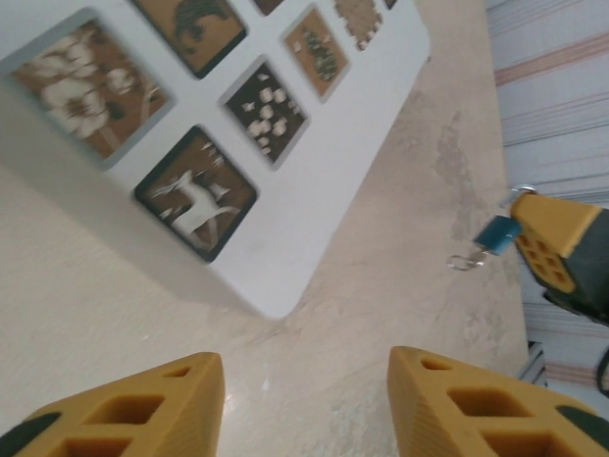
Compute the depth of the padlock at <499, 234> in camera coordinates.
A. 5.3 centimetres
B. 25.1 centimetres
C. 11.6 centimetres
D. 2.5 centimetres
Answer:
B. 25.1 centimetres
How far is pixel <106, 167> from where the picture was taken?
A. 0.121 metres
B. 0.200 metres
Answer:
A. 0.121 metres
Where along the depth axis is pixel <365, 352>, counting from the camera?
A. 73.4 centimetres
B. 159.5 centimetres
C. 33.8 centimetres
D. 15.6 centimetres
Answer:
C. 33.8 centimetres
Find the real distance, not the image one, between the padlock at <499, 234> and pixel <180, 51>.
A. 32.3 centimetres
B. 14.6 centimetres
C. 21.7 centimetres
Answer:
C. 21.7 centimetres
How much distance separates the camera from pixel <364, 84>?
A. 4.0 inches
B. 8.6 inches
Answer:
B. 8.6 inches
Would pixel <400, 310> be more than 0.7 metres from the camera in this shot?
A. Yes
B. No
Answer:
B. No
